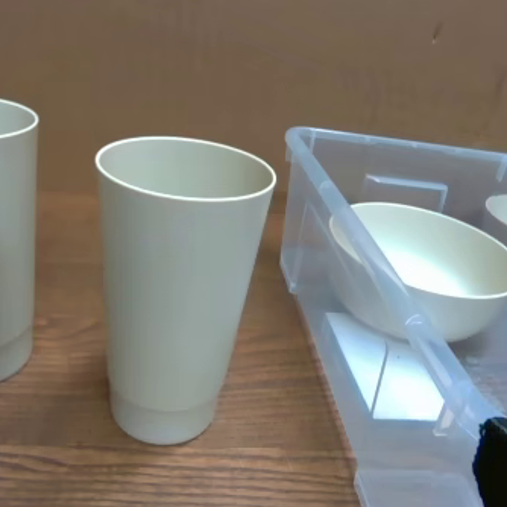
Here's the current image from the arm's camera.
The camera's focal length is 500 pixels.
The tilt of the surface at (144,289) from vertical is 6°.
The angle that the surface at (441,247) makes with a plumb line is 39°.
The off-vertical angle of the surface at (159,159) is 16°.
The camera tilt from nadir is 62°.
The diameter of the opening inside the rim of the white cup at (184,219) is 8.5 centimetres.
